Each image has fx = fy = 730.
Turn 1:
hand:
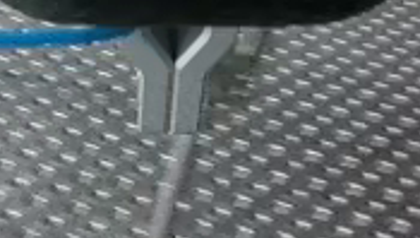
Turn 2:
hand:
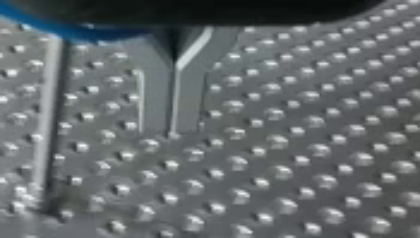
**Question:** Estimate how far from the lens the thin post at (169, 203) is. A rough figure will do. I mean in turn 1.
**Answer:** It's 32 cm away.

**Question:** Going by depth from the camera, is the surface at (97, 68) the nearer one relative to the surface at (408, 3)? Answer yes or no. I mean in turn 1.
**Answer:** yes

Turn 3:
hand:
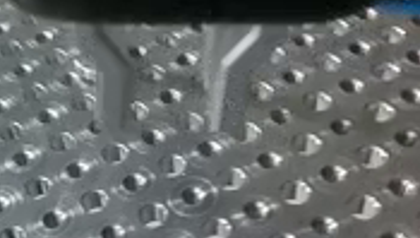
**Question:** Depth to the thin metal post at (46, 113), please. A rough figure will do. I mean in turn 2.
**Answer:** It's about 26 cm away.

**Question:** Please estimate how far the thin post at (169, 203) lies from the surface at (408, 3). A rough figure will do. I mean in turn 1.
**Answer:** Around 31 cm.

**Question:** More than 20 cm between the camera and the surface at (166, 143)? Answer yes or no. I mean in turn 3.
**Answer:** yes

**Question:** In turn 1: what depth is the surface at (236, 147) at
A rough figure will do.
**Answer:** It's about 41 cm away.

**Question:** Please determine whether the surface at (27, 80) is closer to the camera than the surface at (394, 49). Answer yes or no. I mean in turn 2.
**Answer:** yes

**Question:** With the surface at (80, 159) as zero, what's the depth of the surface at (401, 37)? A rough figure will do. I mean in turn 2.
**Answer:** The gap is 14 cm.

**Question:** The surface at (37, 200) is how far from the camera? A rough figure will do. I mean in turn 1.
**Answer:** It's roughly 35 cm from the lens.

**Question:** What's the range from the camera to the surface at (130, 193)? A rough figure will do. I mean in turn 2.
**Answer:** 31 cm, roughly.

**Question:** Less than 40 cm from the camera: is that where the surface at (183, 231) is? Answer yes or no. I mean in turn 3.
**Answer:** yes

